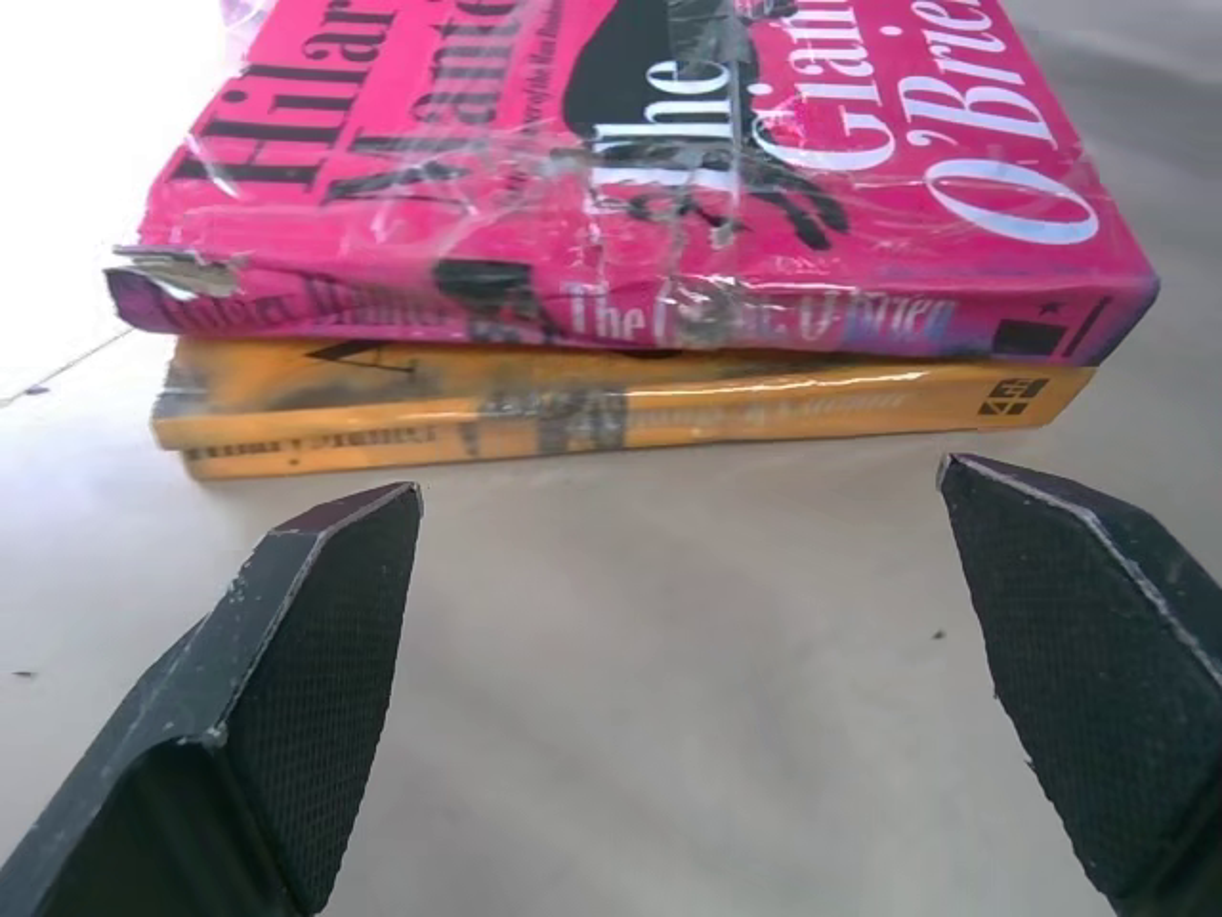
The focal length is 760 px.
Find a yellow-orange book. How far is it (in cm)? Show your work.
Pixel: (573, 411)
Endpoints: (153, 410), (1062, 410)
Size in pixels = 1062 - 153 = 909 px
Physical size ~ 19.6 cm
Distance = focal length * physical size / size in pixels = 760 * 19.6 / 909 = 16.4 cm
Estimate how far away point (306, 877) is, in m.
0.07
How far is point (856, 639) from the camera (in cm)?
14.2
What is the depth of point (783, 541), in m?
0.15
